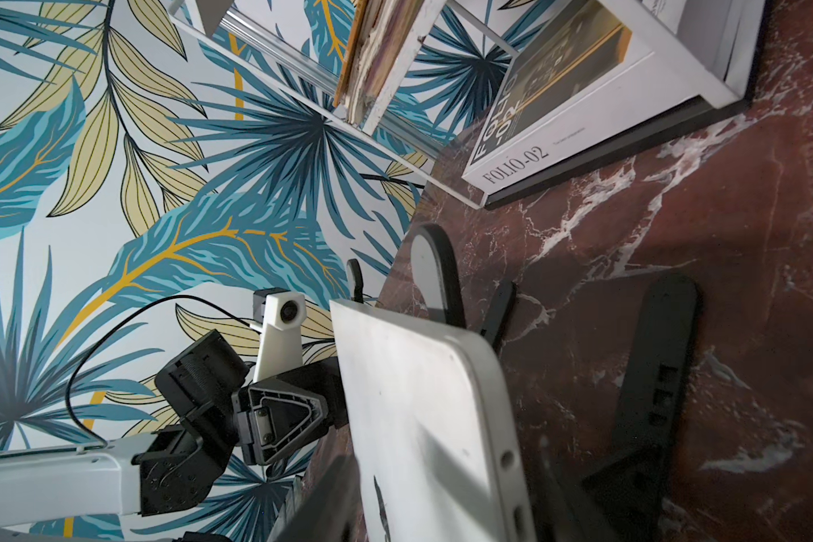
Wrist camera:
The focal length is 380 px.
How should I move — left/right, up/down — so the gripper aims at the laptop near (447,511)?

0 millimeters right, 8 millimeters down

